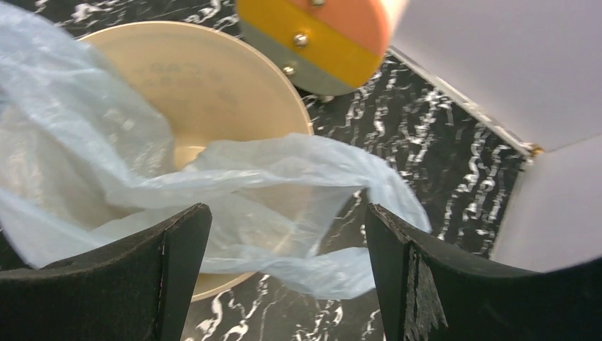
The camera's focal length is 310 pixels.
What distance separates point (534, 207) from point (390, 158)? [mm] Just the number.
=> 315
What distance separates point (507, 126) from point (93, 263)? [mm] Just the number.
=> 813
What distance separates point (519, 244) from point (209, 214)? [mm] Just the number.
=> 641
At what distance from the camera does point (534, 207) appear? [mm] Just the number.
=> 613
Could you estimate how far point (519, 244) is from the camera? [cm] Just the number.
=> 58.2
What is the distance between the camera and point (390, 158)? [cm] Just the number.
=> 58.5
